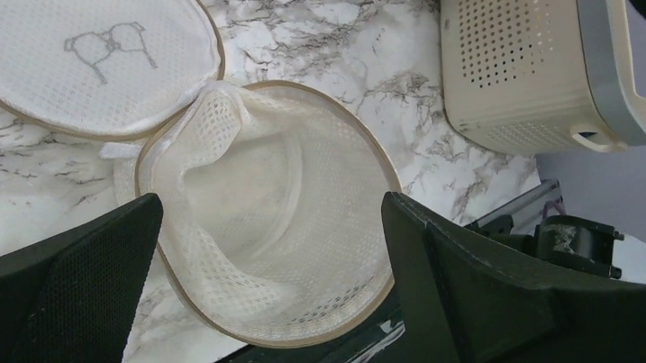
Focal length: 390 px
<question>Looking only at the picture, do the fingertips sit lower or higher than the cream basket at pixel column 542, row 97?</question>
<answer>lower</answer>
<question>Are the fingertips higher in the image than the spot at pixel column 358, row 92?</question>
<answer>no</answer>
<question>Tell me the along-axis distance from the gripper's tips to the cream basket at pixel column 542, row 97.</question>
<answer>23.8 cm</answer>
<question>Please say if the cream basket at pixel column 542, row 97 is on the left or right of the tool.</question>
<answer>right</answer>
